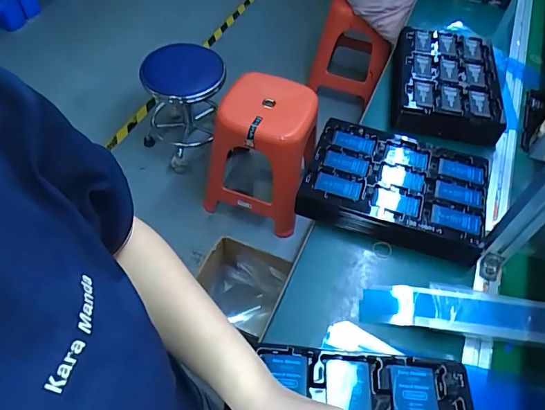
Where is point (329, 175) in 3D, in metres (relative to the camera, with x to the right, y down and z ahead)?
(0.108, -0.056, 0.801)

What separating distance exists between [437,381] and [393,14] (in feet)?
4.982

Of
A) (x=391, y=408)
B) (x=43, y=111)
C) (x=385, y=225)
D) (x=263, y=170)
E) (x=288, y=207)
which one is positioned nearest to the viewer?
(x=43, y=111)

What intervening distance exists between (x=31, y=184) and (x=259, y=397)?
23.0 cm

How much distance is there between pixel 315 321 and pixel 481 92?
0.649 m

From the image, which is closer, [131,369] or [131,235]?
[131,369]

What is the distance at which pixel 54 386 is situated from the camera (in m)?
0.220

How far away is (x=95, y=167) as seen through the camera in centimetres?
28.6

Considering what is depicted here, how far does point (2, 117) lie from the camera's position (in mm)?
229

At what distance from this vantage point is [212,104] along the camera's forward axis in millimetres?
1824

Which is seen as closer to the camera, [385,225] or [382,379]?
[382,379]

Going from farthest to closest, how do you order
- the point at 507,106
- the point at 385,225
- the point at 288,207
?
the point at 288,207, the point at 507,106, the point at 385,225

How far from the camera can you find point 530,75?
112.6 cm

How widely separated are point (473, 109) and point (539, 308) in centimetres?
43.8

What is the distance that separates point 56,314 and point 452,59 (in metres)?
1.051

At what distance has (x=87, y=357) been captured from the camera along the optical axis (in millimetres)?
235

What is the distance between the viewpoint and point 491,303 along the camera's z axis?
0.673m

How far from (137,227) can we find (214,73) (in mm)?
1305

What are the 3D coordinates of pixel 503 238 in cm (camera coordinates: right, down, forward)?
(38.5, 5.6, 70.3)

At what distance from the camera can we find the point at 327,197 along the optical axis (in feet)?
2.539

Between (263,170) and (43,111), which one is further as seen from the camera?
(263,170)

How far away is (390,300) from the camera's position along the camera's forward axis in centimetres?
67.7

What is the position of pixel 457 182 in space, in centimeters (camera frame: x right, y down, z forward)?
(34.9, -4.2, 79.6)
